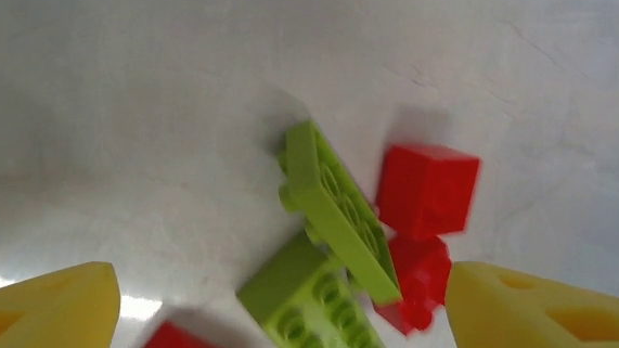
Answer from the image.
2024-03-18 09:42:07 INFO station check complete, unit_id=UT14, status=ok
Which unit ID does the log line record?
UT14

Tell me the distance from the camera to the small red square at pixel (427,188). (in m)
0.154 m

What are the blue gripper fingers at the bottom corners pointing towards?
The fingers are yellow, not blue.

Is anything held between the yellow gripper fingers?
No object appears to be held between the gripper's fingers.

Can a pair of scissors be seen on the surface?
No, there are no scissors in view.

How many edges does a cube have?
A cube has twelve edges.

